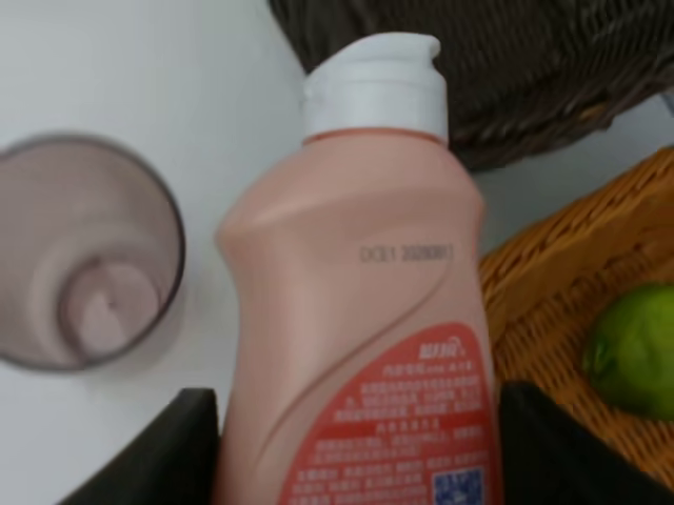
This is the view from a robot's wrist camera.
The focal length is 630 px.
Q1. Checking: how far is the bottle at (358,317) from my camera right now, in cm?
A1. 9.7 cm.

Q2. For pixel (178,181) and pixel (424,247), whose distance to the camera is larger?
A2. Pixel (178,181).

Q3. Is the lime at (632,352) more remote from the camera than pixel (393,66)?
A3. Yes.

